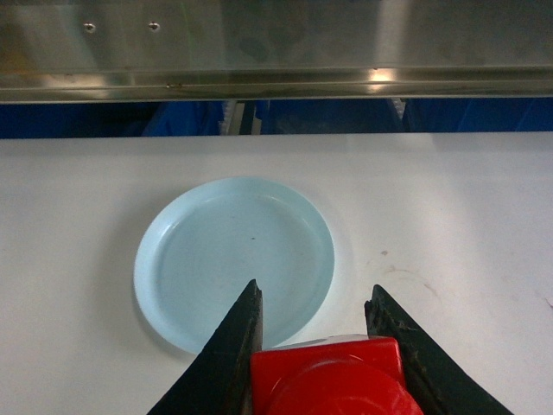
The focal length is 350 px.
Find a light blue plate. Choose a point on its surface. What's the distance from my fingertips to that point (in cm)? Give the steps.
Where the fingertips would meet: at (313, 291), depth ≈ 10.1 cm
Light blue plate: at (233, 231), depth ≈ 35.6 cm
Forward = object depth − fingertip depth = 35.6 − 10.1 = 25.5 cm
Right of the fingertips ≈ -5.9 cm
Down from the fingertips ≈ -0.4 cm
Distance = √(forward² + right² + down²) = √(25.5² + (-5.9)² + (-0.4)²) = 26.2 cm
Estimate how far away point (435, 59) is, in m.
0.328
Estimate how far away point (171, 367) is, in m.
0.281
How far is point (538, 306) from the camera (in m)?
0.309
